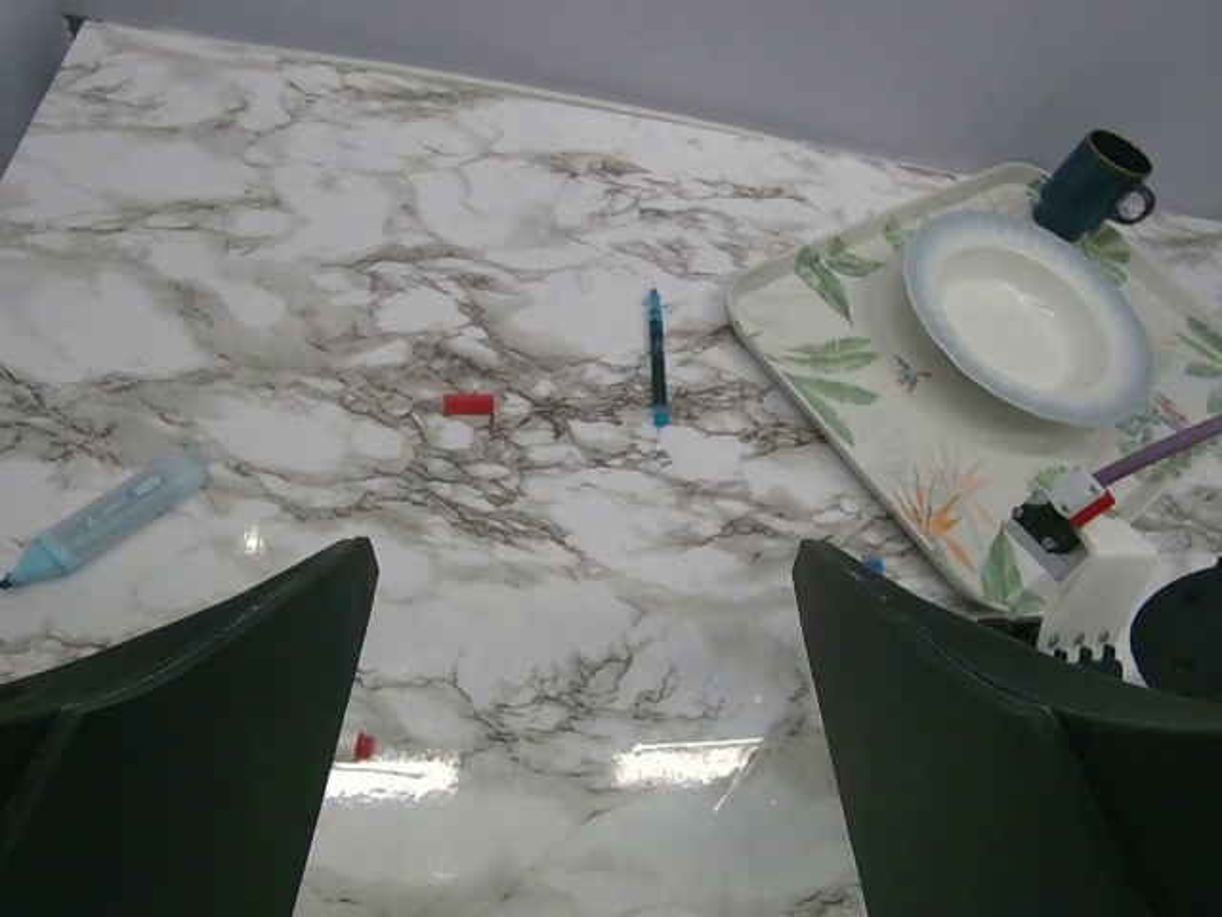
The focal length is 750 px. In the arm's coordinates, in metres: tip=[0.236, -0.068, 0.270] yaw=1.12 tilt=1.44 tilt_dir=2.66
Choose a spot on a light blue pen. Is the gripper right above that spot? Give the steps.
Light blue pen: pixel (142, 497)
Going straight down, the gripper lands at: (482, 782)
Error right in the picture ≈ -0.187 m
Error up in the picture ≈ 0.124 m
Picture right, in the arm's axes = (cos(yaw), sin(yaw)) = (cos(1.12), sin(1.12)) = (0.436, 0.900)
Picture up, in the arm's axes = (-sin(yaw), cos(yaw)) = (-0.900, 0.436)
Move = error right * picture right + error up * picture up = -0.187 * (0.436, 0.900) + 0.124 * (-0.900, 0.436) = (-0.193, -0.114) m
New position = tip + move = (0.236, -0.068) + (-0.193, -0.114) = (0.043, -0.182) m
Length of the move = sqrt((-0.193)^2 + (-0.114)^2) = 0.224 m
Lined up (within 0.02 m)? 0.224 >= 0.02, so no
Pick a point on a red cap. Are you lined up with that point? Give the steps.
Red cap: pixel (461, 402)
Going straight down, the gripper lands at: (482, 782)
Error right in the picture ≈ -0.035 m
Error up in the picture ≈ 0.215 m
Picture right, in the arm's axes = (cos(yaw), sin(yaw)) = (cos(1.12), sin(1.12)) = (0.436, 0.900)
Picture up, in the arm's axes = (-sin(yaw), cos(yaw)) = (-0.900, 0.436)
Move = error right * picture right + error up * picture up = -0.035 * (0.436, 0.900) + 0.215 * (-0.900, 0.436) = (-0.209, 0.062) m
New position = tip + move = (0.236, -0.068) + (-0.209, 0.062) = (0.027, -0.006) m
Length of the move = sqrt((-0.209)^2 + 0.062^2) = 0.218 m
Lined up (within 0.02 m)? 0.218 >= 0.02, so no
